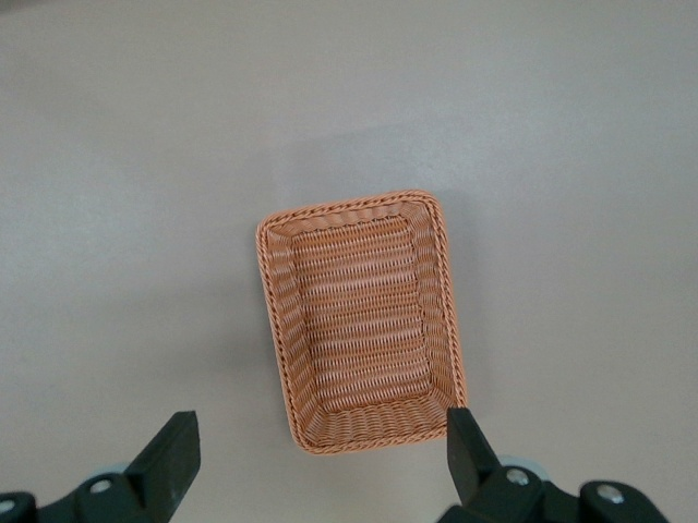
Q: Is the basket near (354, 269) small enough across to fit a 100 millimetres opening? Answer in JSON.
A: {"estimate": false}
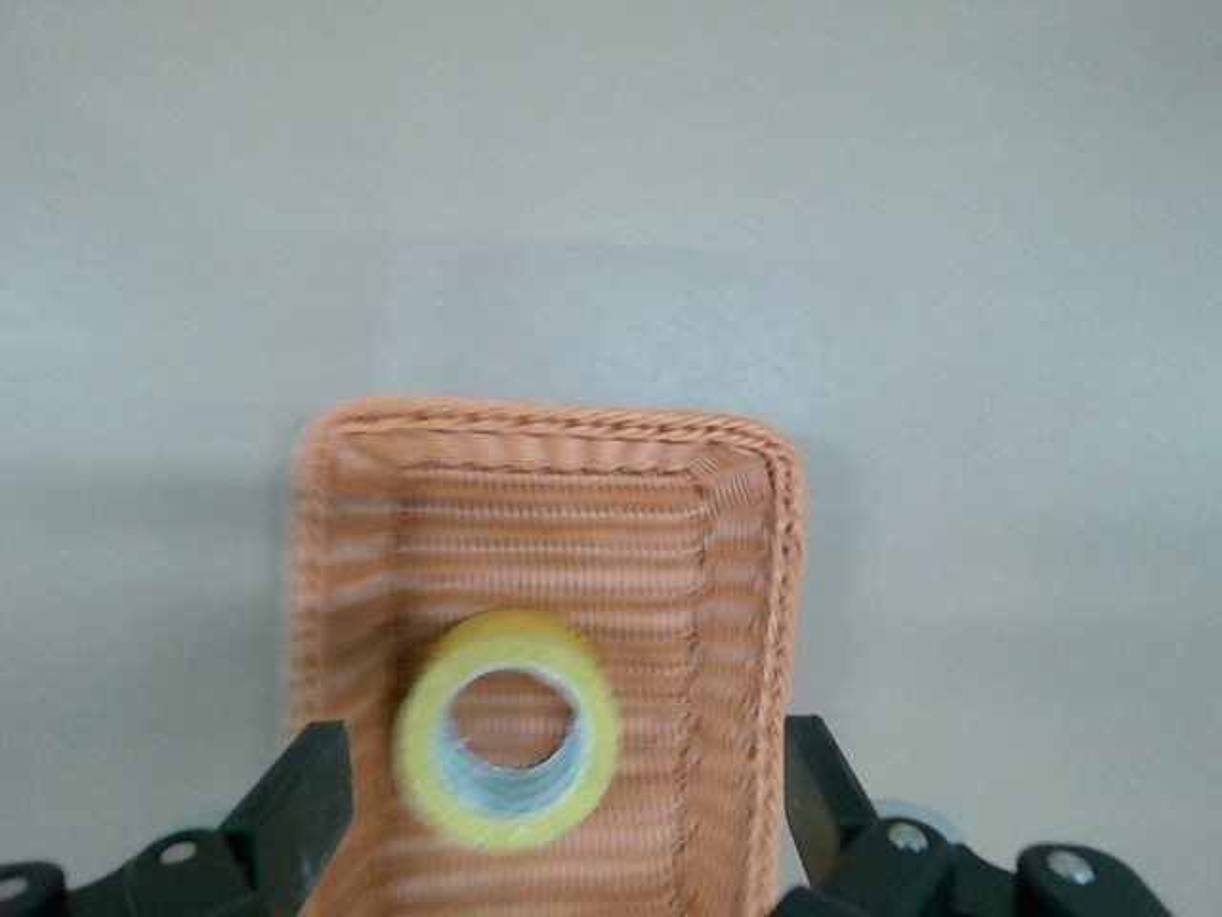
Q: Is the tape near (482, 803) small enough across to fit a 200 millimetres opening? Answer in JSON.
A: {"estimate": true}
